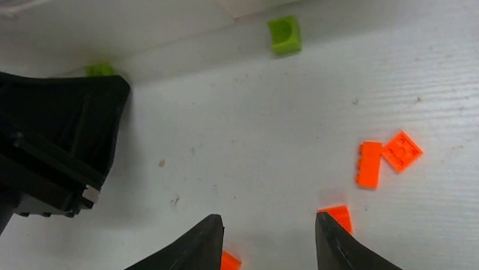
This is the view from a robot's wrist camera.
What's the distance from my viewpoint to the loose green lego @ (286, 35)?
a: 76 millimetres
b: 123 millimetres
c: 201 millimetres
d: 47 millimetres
c

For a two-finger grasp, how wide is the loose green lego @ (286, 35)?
17 millimetres.

